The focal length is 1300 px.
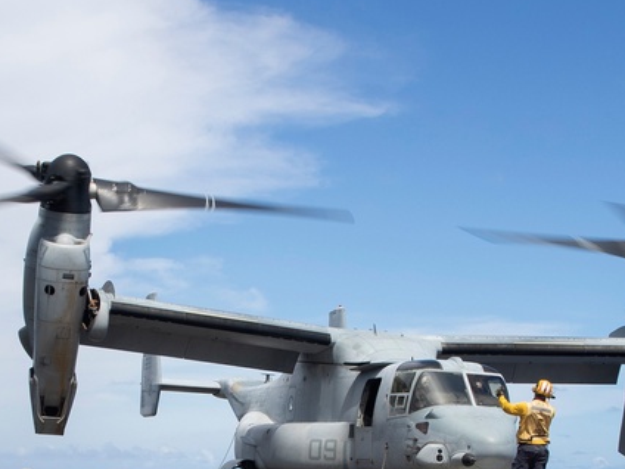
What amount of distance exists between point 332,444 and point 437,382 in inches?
172

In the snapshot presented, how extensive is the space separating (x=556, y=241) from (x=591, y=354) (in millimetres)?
2867

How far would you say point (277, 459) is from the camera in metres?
29.6

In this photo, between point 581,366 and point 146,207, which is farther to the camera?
point 581,366

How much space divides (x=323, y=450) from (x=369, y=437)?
1.97m

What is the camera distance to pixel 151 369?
41.8 metres

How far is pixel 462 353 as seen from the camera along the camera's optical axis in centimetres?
3015

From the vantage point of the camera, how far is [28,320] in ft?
83.3

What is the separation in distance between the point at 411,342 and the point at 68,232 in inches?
338

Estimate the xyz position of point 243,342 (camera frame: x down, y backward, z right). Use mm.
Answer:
(2484, -29614, -1571)

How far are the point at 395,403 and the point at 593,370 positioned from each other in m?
8.91

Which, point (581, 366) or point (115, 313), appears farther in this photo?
point (581, 366)

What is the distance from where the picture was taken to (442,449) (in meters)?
23.1

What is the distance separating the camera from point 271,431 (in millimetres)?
30210

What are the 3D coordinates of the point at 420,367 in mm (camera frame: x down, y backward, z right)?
(2531, -24615, 2046)

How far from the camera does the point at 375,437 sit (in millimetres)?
25781

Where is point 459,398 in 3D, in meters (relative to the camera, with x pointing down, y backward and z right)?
(3.00, -23.67, 2.66)

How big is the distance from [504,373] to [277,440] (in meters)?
6.73

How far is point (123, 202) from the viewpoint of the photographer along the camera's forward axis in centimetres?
2582

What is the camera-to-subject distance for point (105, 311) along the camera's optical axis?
2551 cm
